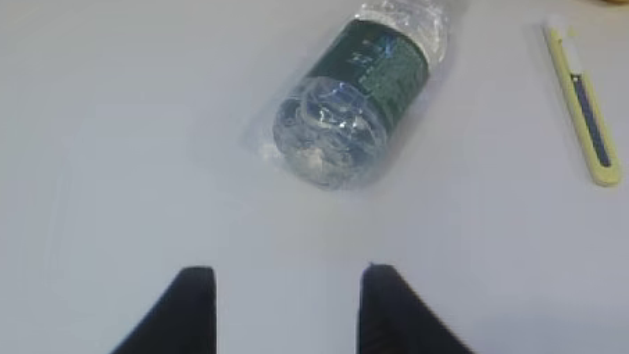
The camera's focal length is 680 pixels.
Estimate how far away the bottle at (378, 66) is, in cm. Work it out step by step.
Real size ≈ 5.4 cm
Edge pixels: (340, 35), (414, 96)
Apparent size = sqrt((414 - 340)^2 + (96 - 35)^2) = 96 px
Distance from the camera = focal length * real size / apparent size = 680 * 5.4 / 96 = 38.3 cm
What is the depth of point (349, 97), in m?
0.358
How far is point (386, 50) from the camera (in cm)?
37.6
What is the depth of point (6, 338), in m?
0.342
